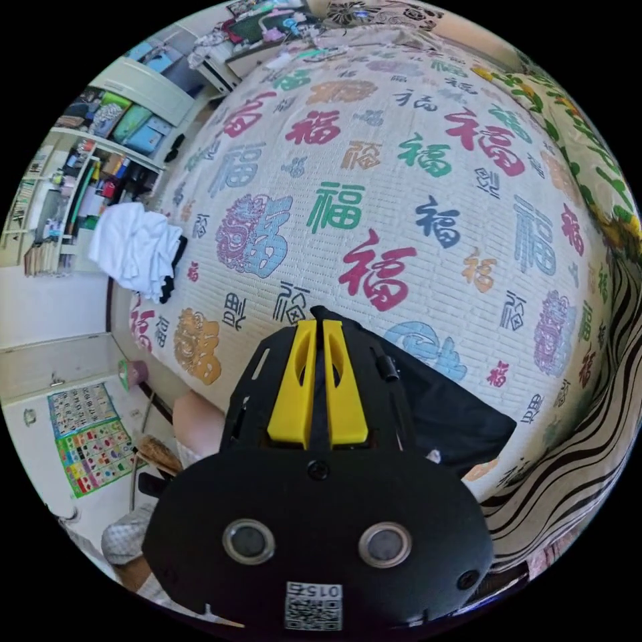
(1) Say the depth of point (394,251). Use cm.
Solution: I'd say 23.3 centimetres.
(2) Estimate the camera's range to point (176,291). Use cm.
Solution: About 35.4 centimetres from the camera.
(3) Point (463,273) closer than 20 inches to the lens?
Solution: yes
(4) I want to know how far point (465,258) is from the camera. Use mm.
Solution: The camera is 206 millimetres from point (465,258).
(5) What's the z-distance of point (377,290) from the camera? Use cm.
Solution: That's 24.6 centimetres.
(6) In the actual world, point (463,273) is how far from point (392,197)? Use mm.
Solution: It's about 148 millimetres.
